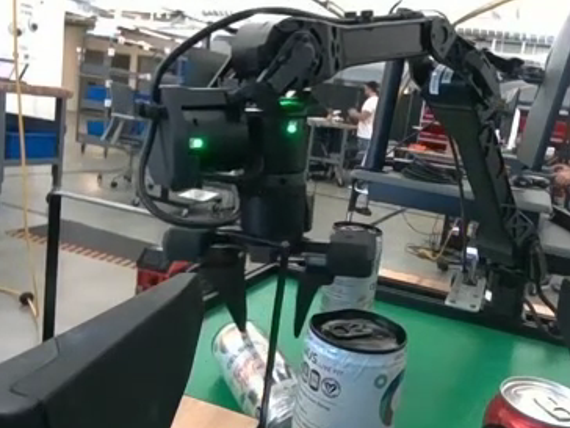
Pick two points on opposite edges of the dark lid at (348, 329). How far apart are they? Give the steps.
Physical span: about 5.2 cm
Edge pixels: (310, 323), (406, 339)
Apparent span = sqrt((406 - 310)^2 + (339 - 323)^2) = 97 px
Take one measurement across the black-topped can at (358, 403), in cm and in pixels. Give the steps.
Physical span: about 5.3 cm
Edge pixels: (297, 392), (395, 411)
Apparent span = sqrt((395 - 297)^2 + (411 - 392)^2) = 100 px
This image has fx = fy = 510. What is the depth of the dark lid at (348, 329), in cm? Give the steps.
Distance = focal length * physical span / apparent span = 510 * 5.2 / 97 = 27.3 cm
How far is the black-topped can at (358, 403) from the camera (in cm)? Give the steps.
Distance = focal length * physical span / apparent span = 510 * 5.3 / 100 = 27.0 cm
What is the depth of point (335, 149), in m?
5.279
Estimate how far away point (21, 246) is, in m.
3.345
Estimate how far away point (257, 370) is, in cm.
45.2
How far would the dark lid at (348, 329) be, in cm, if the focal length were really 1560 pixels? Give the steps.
Distance = focal length * physical span / apparent span = 1560 * 5.2 / 97 = 83.6 cm
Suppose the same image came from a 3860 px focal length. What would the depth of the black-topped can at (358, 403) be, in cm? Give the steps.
Distance = focal length * physical span / apparent span = 3860 * 5.3 / 100 = 204.6 cm
